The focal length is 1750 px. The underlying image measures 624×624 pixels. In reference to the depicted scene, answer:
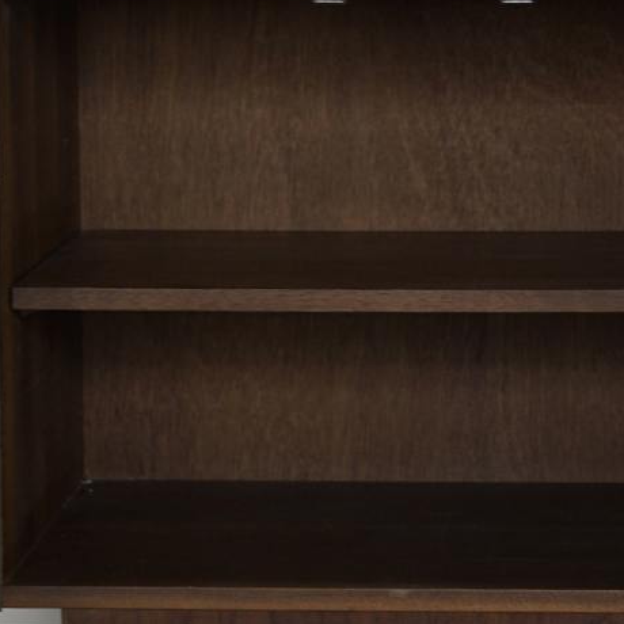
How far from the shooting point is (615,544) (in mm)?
2038

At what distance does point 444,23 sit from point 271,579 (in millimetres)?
752

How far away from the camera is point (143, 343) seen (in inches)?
92.3

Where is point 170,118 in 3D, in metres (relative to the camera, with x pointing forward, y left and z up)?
(2.28, 0.18, 0.25)

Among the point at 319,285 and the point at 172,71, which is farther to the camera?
the point at 172,71

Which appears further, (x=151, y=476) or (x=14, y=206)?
(x=151, y=476)

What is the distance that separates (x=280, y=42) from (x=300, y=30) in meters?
0.03

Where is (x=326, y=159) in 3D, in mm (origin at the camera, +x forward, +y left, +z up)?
(2270, -18, 197)

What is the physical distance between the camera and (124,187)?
2297mm

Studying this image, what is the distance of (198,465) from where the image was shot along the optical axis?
2.37 meters

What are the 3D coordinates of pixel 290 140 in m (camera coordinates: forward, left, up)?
(2.27, 0.03, 0.22)

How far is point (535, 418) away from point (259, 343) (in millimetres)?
377

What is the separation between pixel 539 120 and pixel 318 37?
30 cm

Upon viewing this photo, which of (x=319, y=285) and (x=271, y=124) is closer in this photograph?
(x=319, y=285)

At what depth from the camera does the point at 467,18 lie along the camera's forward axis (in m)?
2.22

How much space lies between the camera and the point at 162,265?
2.05 metres

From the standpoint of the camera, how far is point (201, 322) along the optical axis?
234 centimetres

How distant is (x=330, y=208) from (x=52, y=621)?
2.46ft

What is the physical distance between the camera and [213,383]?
7.70ft

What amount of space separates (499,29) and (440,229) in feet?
0.89

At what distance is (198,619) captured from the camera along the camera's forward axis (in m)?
2.07
